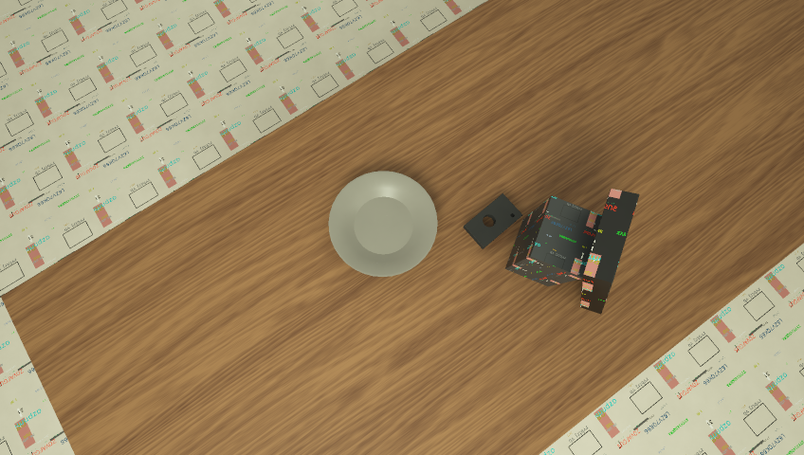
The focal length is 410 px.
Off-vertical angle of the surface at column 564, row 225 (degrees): 90
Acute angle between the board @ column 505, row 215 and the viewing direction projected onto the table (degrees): 50
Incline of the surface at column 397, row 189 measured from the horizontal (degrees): 29
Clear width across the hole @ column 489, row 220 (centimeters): 1.8
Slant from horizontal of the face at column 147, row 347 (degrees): 0
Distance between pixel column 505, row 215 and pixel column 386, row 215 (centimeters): 16.3
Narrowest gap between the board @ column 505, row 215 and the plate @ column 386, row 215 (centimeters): 3.8
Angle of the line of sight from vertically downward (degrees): 13
